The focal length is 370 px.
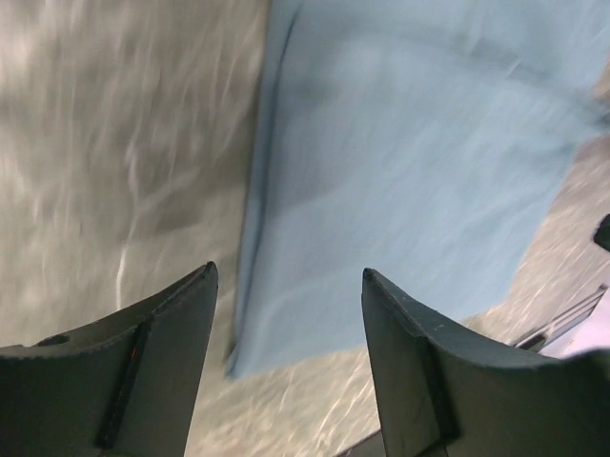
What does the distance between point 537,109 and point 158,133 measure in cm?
25.9

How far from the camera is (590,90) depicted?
11.41 inches

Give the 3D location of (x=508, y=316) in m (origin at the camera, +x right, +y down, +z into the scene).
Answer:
(0.262, 0.110, 0.473)

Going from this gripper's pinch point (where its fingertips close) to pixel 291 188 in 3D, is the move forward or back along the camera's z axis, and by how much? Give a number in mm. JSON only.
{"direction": "forward", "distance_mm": 38}

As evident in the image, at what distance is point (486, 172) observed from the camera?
0.897 feet

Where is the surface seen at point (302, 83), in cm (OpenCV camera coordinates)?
(0.0, -6.4, 16.1)

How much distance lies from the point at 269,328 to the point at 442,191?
149 millimetres

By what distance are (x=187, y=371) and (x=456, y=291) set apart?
298 millimetres

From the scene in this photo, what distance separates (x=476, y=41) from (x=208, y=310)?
196 millimetres

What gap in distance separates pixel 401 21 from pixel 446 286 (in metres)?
0.235

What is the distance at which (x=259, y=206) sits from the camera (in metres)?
0.183

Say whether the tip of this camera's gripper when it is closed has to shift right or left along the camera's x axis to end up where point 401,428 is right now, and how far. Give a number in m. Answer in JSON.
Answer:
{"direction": "right", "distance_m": 0.030}

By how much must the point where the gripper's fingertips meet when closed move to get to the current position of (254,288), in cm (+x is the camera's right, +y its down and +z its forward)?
(-2.2, 1.5, 6.1)

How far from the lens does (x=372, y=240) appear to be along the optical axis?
0.800 ft

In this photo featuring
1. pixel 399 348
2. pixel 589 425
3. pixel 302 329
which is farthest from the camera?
pixel 302 329

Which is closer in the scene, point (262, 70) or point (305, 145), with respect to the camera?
point (262, 70)

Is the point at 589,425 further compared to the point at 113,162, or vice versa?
the point at 113,162

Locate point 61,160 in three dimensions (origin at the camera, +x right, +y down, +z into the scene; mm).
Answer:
(-85, -25, 129)

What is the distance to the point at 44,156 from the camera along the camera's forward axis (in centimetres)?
12.6

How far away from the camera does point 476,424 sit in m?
0.057

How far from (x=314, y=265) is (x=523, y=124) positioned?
7.28 inches

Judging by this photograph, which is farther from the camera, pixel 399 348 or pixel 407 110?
pixel 407 110

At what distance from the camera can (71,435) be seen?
0.206 ft

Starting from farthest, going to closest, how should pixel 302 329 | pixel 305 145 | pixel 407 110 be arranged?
pixel 302 329
pixel 407 110
pixel 305 145

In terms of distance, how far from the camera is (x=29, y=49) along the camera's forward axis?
11.0 cm

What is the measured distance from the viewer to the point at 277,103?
0.160 metres

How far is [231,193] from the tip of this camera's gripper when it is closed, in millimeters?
50
